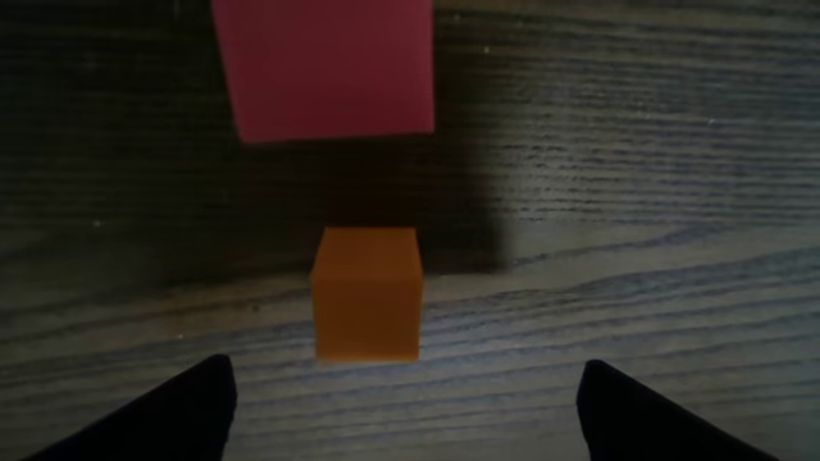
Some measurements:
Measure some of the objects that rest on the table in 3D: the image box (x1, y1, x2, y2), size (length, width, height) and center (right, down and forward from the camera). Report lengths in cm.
1. orange cube: [311, 228, 424, 361], [2.4, 2.4, 2.8], [-1.0, 1.4, 10.8] cm

